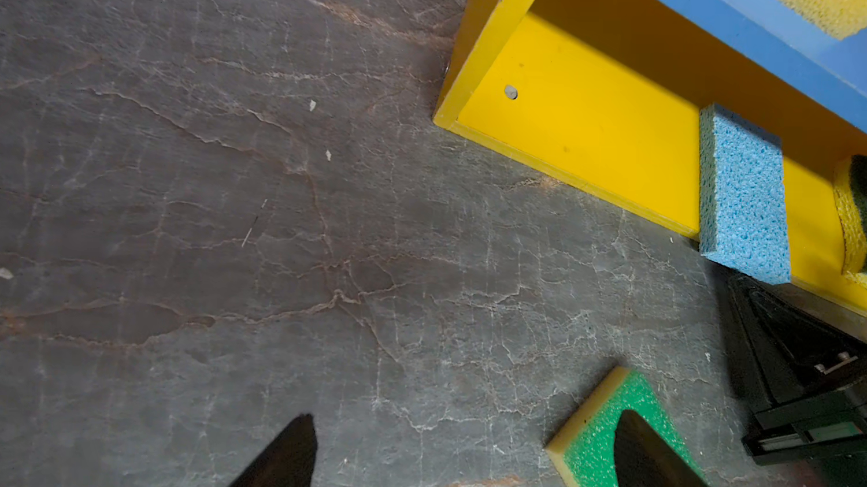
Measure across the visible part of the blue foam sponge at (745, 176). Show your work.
True size: about 12.0 cm
Edge pixels: (745, 119), (745, 272)
Apparent size = 272 - 119 = 153 px
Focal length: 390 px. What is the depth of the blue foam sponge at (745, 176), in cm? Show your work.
Depth = focal length * true size / apparent size = 390 * 12.0 / 153 = 30.6 cm
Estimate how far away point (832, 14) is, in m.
0.146
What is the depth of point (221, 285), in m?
0.184
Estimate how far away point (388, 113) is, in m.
0.237
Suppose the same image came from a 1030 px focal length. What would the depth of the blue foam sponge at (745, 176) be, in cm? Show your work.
Depth = focal length * true size / apparent size = 1030 * 12.0 / 153 = 80.8 cm
